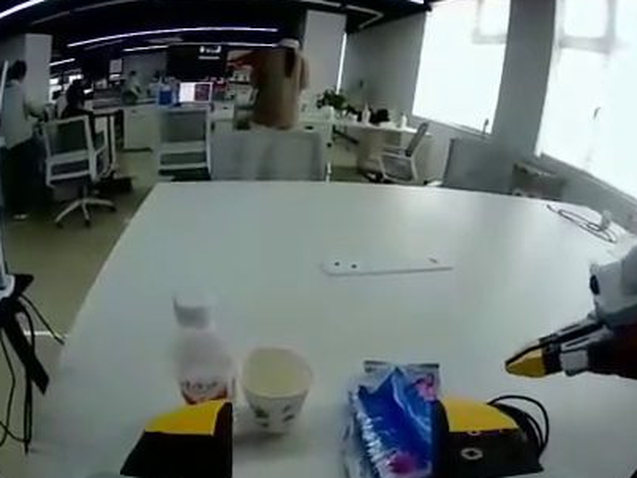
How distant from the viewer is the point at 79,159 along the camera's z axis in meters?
2.24

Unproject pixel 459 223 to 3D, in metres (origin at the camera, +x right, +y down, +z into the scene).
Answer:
(0.440, -0.051, 0.983)

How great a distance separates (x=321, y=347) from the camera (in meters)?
0.46

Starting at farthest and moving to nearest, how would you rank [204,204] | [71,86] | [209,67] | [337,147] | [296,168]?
[337,147], [209,67], [71,86], [296,168], [204,204]

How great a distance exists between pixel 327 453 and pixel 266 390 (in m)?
0.10

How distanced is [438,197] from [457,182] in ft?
4.55

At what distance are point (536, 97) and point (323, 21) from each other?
4.59m

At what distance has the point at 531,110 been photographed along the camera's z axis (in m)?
2.56

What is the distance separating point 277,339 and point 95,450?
11.66 inches

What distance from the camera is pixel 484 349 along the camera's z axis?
469mm

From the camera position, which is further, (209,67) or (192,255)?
(209,67)

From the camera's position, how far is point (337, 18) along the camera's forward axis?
549.7 cm

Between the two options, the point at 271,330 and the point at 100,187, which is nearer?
the point at 271,330

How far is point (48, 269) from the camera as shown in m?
1.86

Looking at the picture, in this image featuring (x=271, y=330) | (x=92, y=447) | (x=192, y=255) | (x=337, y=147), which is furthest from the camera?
(x=337, y=147)

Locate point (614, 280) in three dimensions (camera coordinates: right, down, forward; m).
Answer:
(0.288, 0.036, 0.229)

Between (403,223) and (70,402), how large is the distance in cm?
87.3

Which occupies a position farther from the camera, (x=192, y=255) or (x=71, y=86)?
(x=71, y=86)

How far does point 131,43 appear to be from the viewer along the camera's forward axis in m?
5.35

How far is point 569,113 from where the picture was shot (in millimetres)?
2205

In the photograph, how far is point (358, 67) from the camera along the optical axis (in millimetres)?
6419

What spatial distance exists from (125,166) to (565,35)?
5610 millimetres

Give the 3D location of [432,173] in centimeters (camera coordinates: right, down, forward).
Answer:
(151.2, -89.3, 423.6)
